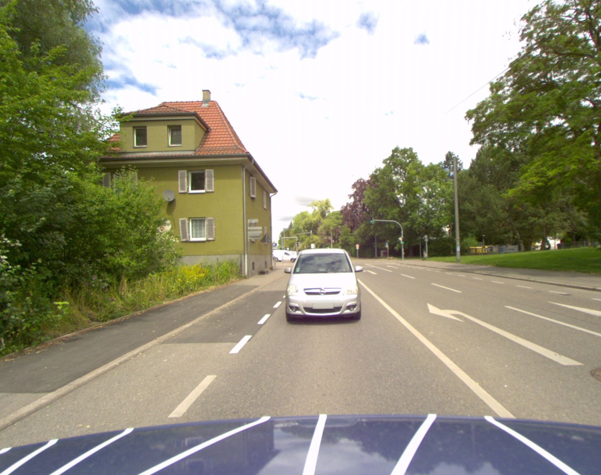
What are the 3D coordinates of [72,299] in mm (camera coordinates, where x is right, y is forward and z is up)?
(-5291, 7940, -1472)

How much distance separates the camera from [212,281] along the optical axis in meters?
14.3

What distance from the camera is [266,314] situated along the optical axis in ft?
28.7

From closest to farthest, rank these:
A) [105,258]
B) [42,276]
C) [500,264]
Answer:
[42,276] → [105,258] → [500,264]

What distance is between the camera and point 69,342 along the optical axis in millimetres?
6237

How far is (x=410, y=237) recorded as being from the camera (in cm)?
5729

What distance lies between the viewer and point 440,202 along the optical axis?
51959 mm

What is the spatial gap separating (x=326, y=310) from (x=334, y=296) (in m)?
0.36

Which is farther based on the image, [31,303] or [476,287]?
[476,287]

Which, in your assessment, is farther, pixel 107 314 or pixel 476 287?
pixel 476 287

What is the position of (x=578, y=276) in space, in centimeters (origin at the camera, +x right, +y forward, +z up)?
(1337, 1445, -187)

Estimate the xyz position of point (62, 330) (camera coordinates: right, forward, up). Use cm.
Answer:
(-462, 660, -182)

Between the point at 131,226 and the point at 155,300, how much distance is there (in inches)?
93.8

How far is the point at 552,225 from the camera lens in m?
38.1

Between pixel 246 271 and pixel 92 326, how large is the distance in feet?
37.2

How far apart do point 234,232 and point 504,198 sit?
14.6 meters

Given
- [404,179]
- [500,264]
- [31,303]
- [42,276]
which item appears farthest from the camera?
[404,179]

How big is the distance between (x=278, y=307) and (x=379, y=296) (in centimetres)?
374

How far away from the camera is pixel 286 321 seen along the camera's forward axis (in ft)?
22.5

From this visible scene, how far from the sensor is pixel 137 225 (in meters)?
10.4

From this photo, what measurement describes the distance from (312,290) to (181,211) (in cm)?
1449

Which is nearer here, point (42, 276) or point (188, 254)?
point (42, 276)

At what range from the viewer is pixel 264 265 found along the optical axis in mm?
24149
